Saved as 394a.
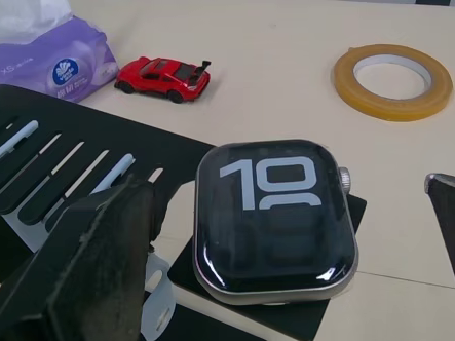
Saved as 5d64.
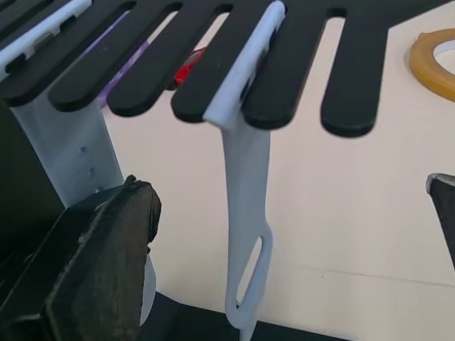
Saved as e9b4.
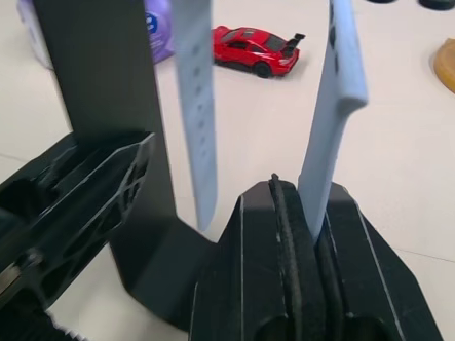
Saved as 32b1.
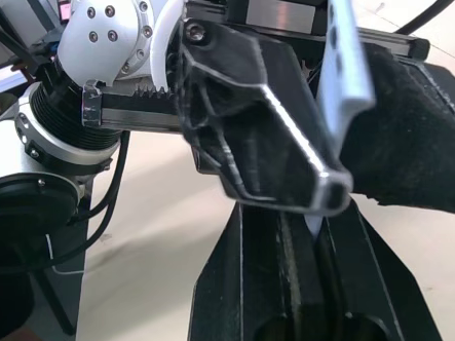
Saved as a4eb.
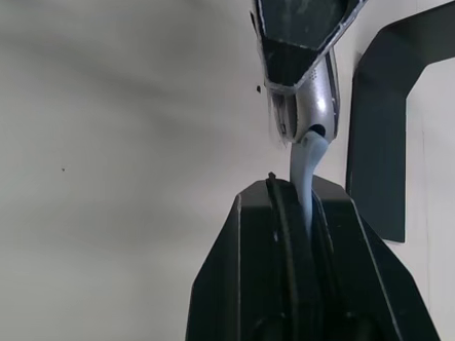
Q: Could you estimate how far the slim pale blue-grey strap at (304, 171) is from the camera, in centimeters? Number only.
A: 7.3
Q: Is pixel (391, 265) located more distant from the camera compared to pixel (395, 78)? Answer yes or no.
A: no
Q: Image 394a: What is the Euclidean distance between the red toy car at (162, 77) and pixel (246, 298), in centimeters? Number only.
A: 33.0
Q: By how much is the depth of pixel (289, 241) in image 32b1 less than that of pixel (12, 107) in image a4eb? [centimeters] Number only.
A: 5.1
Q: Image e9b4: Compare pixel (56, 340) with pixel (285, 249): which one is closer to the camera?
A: pixel (285, 249)
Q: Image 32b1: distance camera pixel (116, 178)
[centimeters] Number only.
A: 29.7
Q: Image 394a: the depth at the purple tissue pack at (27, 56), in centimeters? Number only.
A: 35.9
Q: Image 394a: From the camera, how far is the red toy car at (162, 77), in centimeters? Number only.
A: 39.3
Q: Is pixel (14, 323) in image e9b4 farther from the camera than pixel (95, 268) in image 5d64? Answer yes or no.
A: yes
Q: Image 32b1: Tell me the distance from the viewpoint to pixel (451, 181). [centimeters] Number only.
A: 6.3
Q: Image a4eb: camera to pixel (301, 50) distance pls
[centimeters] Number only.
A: 6.3
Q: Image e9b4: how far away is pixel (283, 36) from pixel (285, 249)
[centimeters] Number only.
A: 37.5
